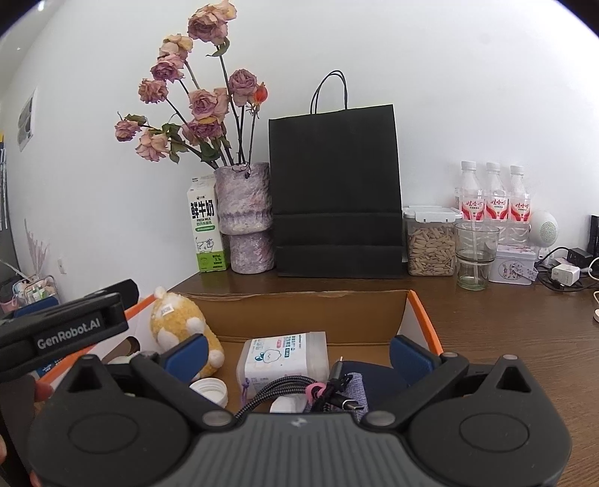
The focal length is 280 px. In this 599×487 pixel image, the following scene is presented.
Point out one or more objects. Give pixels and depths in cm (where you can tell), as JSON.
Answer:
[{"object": "wipes pack", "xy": [283, 357], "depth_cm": 24.3}, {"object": "cardboard box", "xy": [420, 312], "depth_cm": 24.0}, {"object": "counter", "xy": [525, 330], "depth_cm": 28.5}, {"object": "braided cable", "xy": [296, 390]}, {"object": "white cap", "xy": [209, 390], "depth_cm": 24.3}]

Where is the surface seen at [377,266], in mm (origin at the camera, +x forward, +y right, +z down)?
(521, 147, -8)

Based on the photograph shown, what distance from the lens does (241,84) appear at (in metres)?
0.412

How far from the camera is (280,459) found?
1.71 inches

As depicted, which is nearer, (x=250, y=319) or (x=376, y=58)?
(x=250, y=319)

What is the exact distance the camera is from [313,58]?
515 mm

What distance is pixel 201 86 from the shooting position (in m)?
0.613

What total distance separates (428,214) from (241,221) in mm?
375

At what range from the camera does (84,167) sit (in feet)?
2.783

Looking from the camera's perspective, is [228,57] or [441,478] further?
[228,57]

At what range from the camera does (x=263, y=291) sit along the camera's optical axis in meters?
0.530

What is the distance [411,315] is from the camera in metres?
0.266

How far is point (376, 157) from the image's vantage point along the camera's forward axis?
0.459 meters

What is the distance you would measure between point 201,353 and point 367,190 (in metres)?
0.444

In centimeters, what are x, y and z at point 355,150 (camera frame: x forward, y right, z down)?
(47.1, 10.1, -22.1)

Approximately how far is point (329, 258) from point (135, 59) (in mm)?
953

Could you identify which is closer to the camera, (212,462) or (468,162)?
(212,462)

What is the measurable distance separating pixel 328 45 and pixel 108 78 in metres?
0.849
